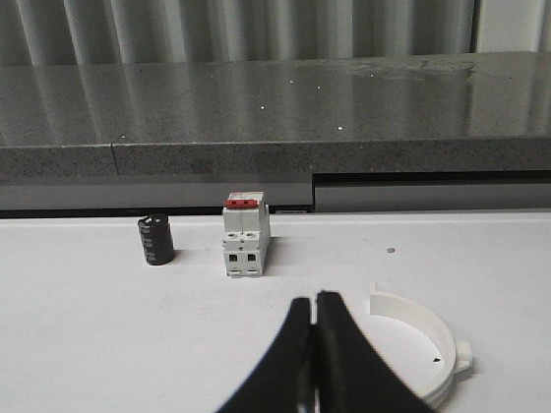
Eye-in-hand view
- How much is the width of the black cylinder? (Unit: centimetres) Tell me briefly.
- Looks like 2.8 cm.
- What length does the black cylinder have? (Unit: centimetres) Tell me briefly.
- Approximately 5.2 cm.
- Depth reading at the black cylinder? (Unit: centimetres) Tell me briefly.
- Somewhere near 48.8 cm.
